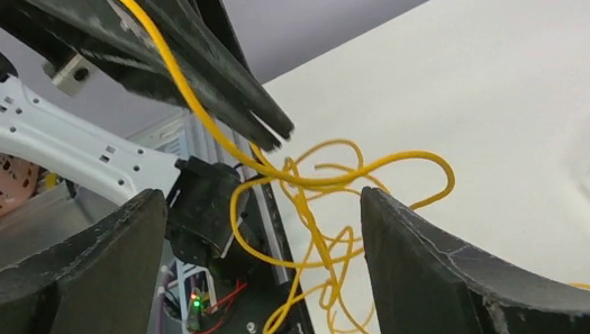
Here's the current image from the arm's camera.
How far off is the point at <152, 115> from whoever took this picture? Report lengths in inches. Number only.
30.1
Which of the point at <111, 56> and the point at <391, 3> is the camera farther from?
point at <391, 3>
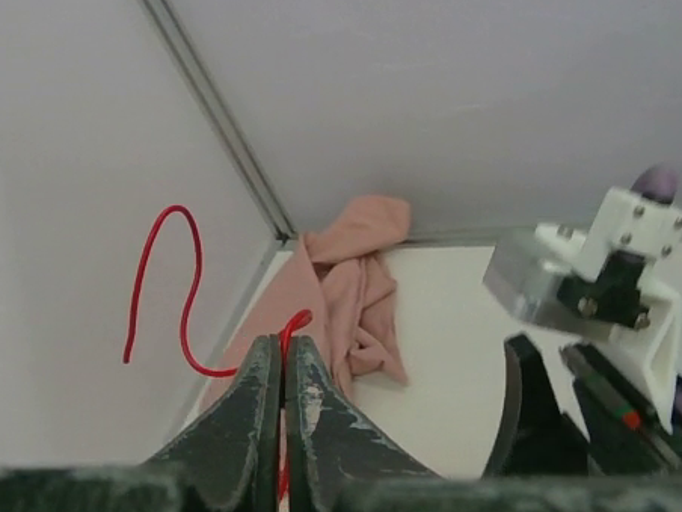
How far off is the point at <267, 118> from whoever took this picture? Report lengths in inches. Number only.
37.4
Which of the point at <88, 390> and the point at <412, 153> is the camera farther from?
point at <412, 153>
